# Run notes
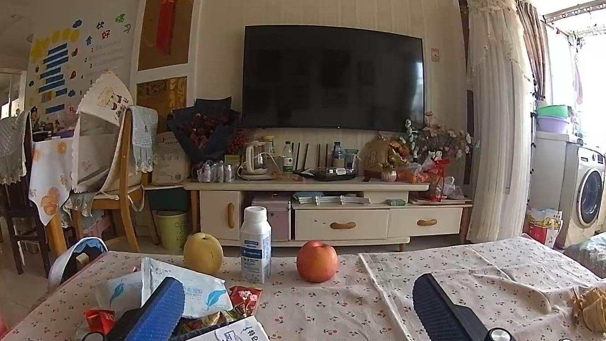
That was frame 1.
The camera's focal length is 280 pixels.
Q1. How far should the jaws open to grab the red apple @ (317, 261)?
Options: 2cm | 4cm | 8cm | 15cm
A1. 8cm

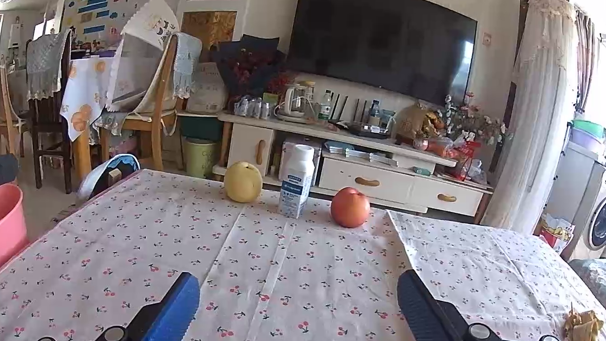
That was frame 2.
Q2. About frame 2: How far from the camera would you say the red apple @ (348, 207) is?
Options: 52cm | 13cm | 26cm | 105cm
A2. 52cm

